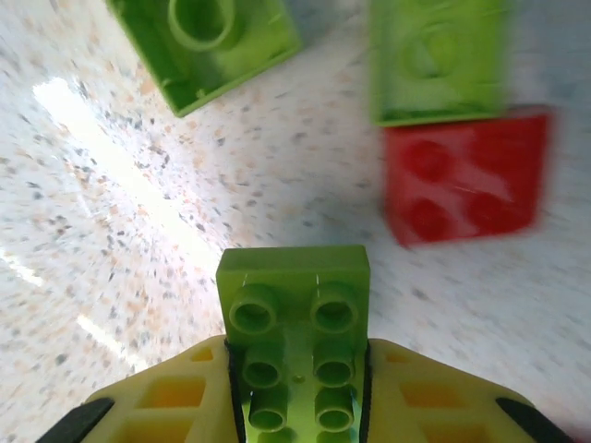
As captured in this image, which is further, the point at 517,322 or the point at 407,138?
the point at 517,322

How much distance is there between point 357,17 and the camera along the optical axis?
0.094 meters

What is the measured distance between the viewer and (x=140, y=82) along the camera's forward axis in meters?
0.100

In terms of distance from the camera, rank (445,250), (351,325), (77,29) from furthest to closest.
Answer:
(445,250) → (77,29) → (351,325)

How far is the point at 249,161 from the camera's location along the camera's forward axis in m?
0.109

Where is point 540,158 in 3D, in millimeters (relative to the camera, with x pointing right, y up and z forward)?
(63, 17, 93)

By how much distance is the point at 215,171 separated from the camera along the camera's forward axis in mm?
110

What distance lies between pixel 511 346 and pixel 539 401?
1.35 inches

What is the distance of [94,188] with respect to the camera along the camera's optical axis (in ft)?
0.366

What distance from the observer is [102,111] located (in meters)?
0.103

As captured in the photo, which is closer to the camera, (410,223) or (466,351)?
(410,223)

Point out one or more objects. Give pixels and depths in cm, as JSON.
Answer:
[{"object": "green lego brick", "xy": [294, 277], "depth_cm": 7.5}, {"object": "table", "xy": [111, 231], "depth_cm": 11.7}]

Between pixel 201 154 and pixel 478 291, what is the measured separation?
10.4cm

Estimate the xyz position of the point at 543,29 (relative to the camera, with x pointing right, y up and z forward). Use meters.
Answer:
(0.065, 0.052, 0.095)

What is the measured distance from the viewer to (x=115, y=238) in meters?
0.118

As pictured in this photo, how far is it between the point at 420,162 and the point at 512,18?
0.046 meters

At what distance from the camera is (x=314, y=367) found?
0.079m

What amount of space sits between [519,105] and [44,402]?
20.4 centimetres
